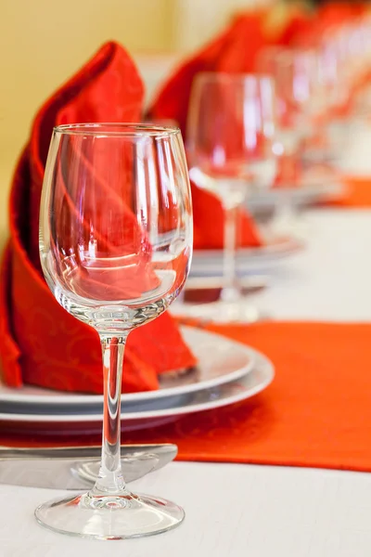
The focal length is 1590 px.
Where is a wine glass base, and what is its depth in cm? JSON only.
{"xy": [109, 516], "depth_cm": 78.3}
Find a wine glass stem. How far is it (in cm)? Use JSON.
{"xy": [111, 418], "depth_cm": 78.2}
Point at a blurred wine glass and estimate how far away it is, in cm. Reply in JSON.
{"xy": [231, 161], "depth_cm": 122.9}
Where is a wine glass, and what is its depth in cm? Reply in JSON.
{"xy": [113, 282], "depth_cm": 76.7}
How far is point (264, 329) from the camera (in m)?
1.134
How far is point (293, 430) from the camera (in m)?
0.905
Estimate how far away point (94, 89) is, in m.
0.966
